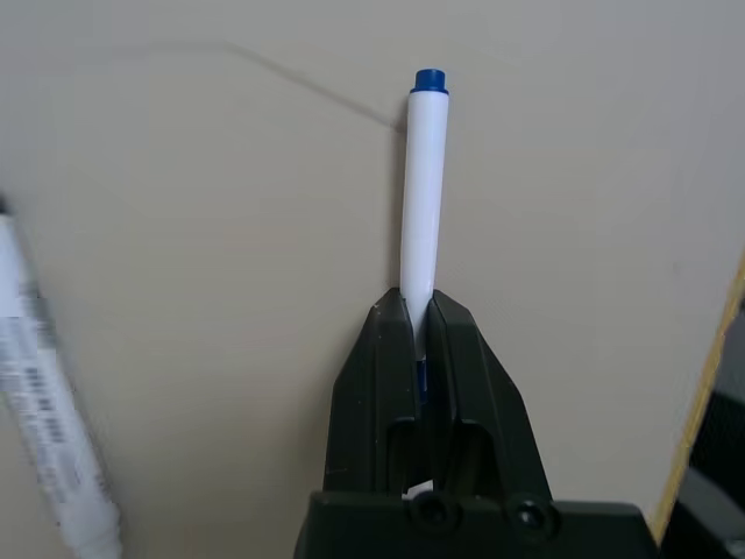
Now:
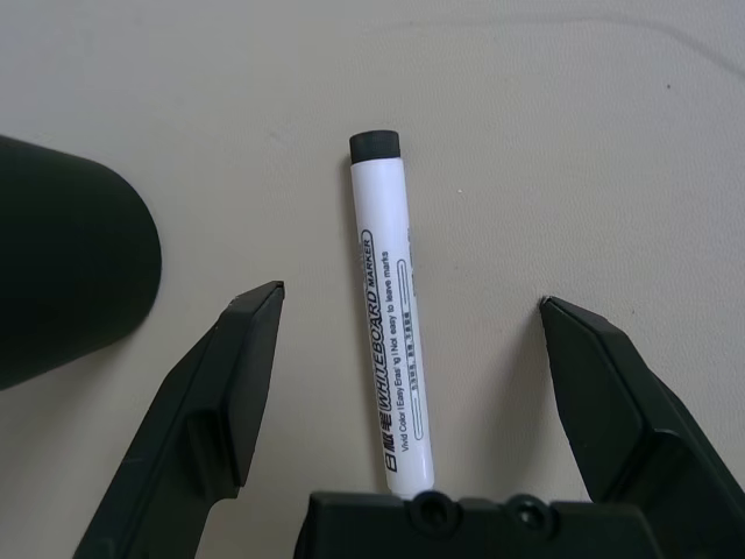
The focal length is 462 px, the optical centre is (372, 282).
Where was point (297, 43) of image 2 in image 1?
out of view
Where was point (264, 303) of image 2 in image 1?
on the gripper
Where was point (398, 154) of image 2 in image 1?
moved
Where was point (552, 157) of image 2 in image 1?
[196, 214]
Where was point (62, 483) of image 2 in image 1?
out of view
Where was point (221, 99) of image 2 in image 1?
out of view
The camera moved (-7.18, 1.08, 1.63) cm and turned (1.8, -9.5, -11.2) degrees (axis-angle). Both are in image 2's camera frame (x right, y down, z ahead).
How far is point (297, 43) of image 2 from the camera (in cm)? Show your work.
In image 1: out of view, so can't triangulate
Estimated depth ≈ 12.8 cm
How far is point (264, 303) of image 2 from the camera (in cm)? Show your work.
In image 1: it moves with the camera, so can't triangulate
Estimated depth ≈ 10.8 cm
